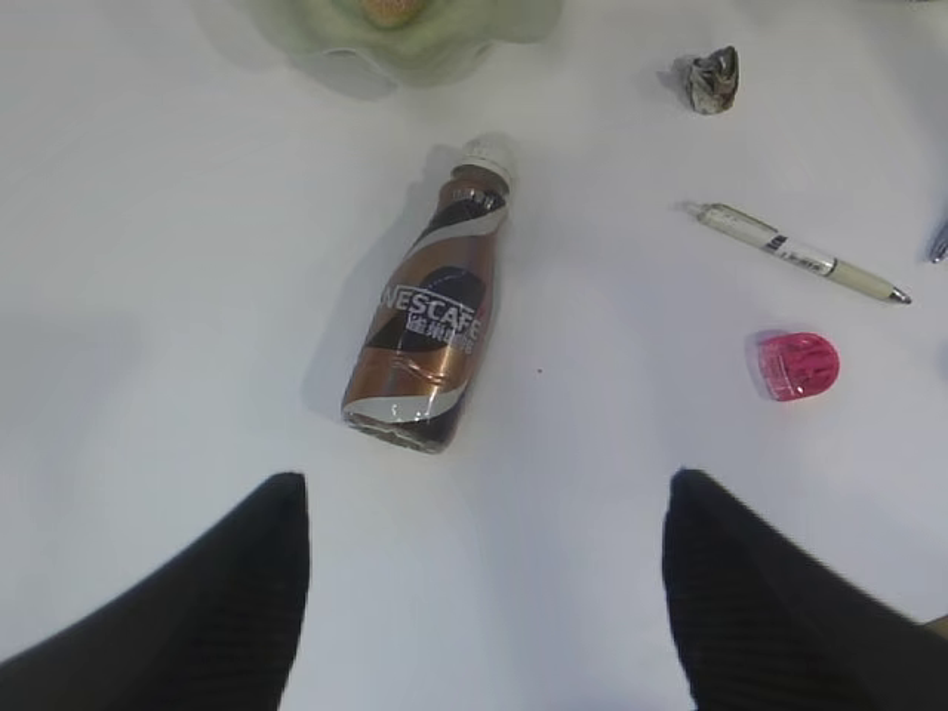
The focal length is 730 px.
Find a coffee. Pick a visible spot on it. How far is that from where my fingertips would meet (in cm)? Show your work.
Where the fingertips would meet: pixel (489, 522), depth ≈ 12.0 cm
Coffee: pixel (431, 328), depth ≈ 34.7 cm
Forward = object depth − fingertip depth = 34.7 − 12.0 = 22.7 cm
Right of the fingertips ≈ -2.3 cm
Down from the fingertips ≈ -3.3 cm
Distance = √(forward² + right² + down²) = √(22.7² + (-2.3)² + (-3.3)²) = 23.1 cm
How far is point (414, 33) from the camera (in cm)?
43.2
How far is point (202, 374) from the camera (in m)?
0.386
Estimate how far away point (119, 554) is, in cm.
36.4
